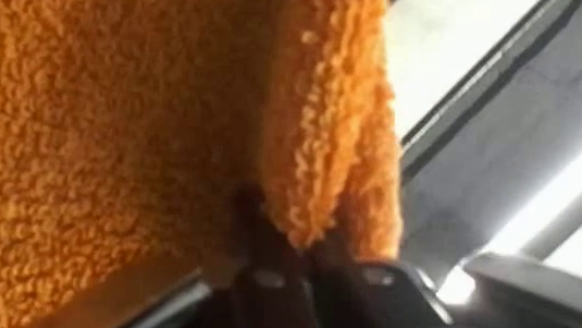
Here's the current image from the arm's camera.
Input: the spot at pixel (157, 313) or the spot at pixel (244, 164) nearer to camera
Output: the spot at pixel (157, 313)
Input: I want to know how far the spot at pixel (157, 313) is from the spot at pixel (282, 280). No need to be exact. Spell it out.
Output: two centimetres
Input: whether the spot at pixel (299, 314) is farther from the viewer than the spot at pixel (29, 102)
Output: no
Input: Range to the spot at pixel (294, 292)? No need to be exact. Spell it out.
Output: twelve centimetres
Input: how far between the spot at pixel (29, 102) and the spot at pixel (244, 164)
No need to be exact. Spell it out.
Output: four centimetres
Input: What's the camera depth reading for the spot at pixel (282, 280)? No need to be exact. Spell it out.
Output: twelve centimetres
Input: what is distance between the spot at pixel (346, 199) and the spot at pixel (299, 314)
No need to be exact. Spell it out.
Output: five centimetres
